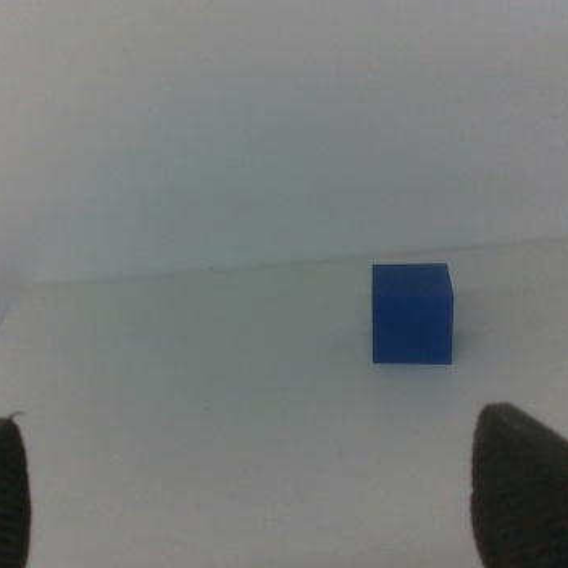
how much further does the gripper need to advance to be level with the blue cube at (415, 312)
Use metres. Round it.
0.33 m.
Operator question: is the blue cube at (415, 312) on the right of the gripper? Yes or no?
Yes.
